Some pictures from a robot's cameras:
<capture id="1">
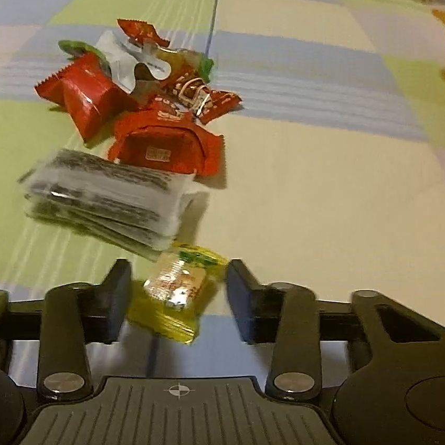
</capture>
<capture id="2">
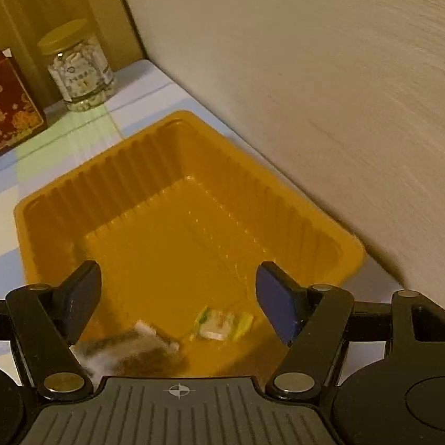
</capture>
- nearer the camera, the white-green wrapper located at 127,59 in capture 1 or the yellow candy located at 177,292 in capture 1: yellow candy
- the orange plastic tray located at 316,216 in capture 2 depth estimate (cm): 26
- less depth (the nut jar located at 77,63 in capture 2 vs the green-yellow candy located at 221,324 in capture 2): green-yellow candy
